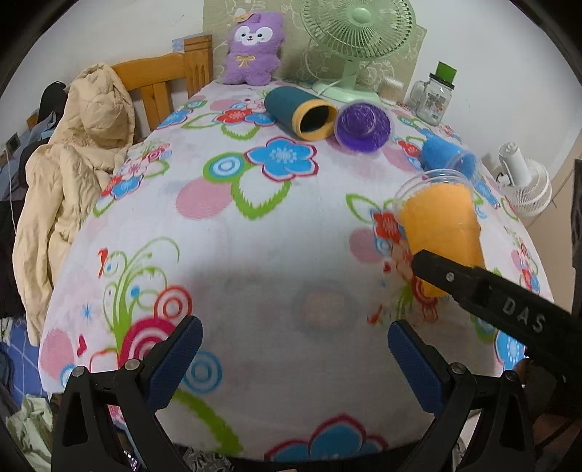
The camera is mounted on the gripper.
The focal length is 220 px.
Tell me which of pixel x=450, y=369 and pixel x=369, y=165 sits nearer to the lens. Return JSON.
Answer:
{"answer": "pixel x=450, y=369"}
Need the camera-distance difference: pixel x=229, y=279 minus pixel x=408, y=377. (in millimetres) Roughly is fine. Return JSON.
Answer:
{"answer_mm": 74}
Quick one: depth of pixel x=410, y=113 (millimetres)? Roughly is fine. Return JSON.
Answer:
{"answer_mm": 453}
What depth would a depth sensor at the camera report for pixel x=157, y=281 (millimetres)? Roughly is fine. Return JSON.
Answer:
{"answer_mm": 145}
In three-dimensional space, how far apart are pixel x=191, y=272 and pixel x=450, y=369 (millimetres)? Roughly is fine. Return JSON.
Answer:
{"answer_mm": 167}
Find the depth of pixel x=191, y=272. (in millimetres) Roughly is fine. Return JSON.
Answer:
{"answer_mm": 153}
